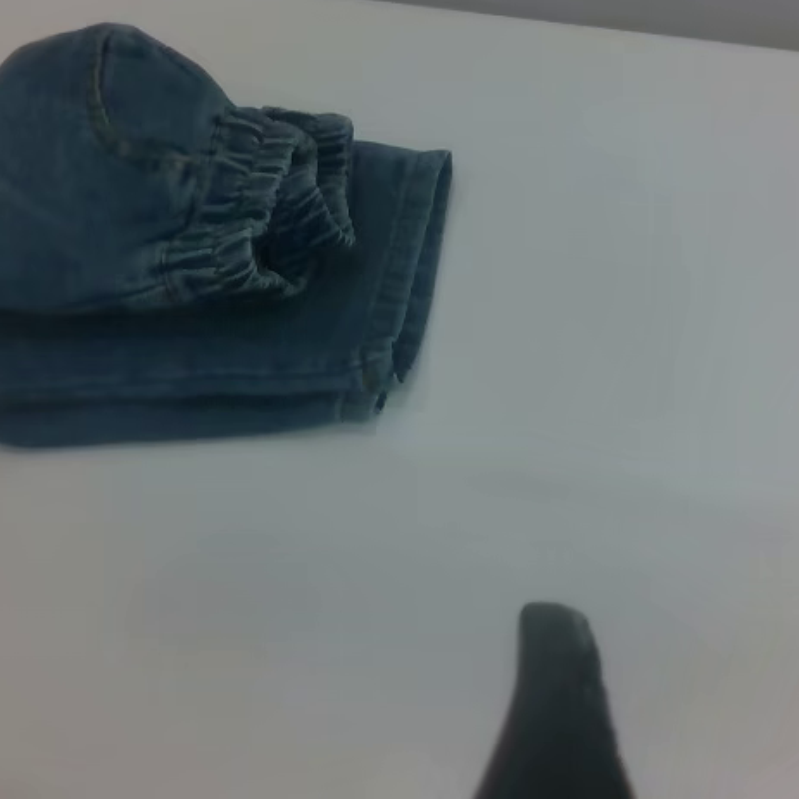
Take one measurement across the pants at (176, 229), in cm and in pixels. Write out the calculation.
Actual span: about 19.6 cm
Edge pixels: (92, 444), (228, 99)
Span in the image = sqrt((228 - 92)^2 + (444 - 99)^2) = 371 px
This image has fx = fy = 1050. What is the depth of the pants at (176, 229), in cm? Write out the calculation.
Depth = focal length * actual span / span in the image = 1050 * 19.6 / 371 = 55.5 cm
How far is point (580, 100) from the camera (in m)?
0.694
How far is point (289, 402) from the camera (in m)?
0.534
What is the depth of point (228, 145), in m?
0.545
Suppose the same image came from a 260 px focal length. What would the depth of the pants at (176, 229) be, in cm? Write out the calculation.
Depth = focal length * actual span / span in the image = 260 * 19.6 / 371 = 13.7 cm
